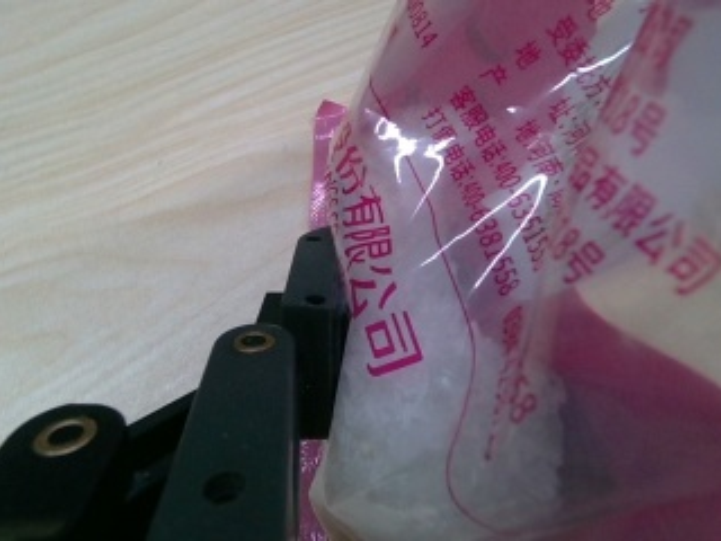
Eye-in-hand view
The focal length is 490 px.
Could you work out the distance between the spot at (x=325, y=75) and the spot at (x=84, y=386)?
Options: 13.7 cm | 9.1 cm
13.7 cm
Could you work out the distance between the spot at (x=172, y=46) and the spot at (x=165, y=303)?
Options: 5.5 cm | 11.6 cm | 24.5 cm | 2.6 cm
11.6 cm
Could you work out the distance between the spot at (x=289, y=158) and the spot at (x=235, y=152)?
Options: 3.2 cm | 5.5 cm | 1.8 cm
1.8 cm
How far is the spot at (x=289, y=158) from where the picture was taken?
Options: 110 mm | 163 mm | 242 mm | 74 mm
163 mm
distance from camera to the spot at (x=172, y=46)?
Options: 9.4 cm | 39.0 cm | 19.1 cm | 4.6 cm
19.1 cm
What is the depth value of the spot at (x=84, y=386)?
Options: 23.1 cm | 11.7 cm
11.7 cm
